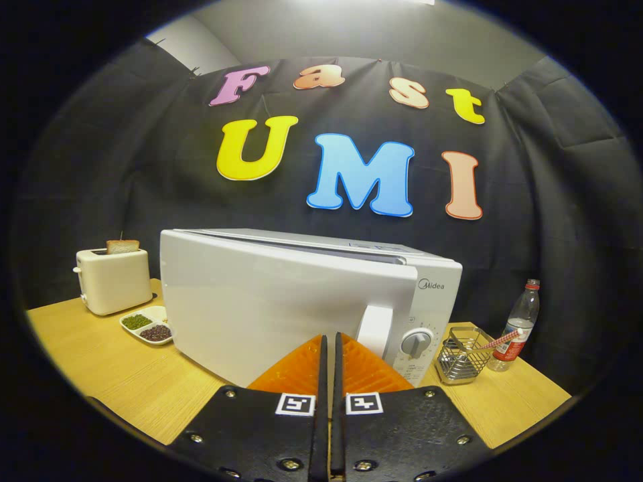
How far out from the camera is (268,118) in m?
0.706

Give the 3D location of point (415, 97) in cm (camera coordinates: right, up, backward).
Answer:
(38.5, 71.6, -67.8)

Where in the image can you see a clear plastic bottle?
(515, 322)

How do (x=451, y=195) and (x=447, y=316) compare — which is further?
(x=451, y=195)

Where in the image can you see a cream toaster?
[112,280]

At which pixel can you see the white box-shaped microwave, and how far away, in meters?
[302, 295], 0.162 meters

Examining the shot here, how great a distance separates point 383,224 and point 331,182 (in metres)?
0.225

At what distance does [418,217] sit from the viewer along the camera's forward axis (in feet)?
2.129

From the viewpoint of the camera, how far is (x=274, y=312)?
172 millimetres

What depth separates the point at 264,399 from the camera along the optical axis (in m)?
0.060

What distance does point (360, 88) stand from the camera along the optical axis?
0.694 metres

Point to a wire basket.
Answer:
(461, 361)

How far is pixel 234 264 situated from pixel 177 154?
0.876 metres

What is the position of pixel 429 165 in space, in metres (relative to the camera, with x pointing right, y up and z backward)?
(0.369, 0.306, -0.655)

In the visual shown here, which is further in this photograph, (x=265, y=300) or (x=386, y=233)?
(x=386, y=233)

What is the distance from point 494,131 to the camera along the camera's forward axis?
2.021ft

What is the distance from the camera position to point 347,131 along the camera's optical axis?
683 mm

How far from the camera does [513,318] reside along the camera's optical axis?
0.814 ft

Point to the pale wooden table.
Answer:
(120, 381)

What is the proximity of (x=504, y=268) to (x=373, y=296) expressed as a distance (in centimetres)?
74.3

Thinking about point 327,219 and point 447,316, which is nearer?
point 447,316

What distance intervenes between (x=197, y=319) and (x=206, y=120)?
3.100 feet
